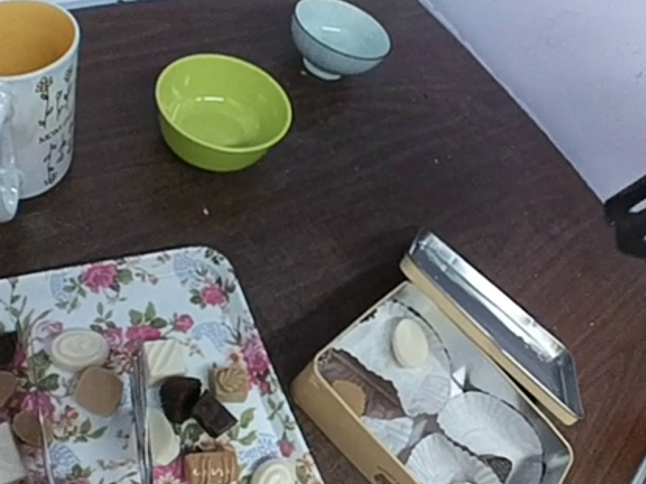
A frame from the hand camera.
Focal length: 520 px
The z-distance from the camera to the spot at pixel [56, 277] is 314 millimeters.
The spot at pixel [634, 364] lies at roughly 497 millimeters from the camera.
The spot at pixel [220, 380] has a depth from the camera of 315 millimeters.
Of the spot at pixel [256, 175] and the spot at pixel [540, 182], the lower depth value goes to the spot at pixel [256, 175].
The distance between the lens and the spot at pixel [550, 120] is 746 millimeters.
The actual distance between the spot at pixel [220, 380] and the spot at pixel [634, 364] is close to 448 millimeters.
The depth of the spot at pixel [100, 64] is 448 millimeters.
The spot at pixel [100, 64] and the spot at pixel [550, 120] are 636 millimeters apart.
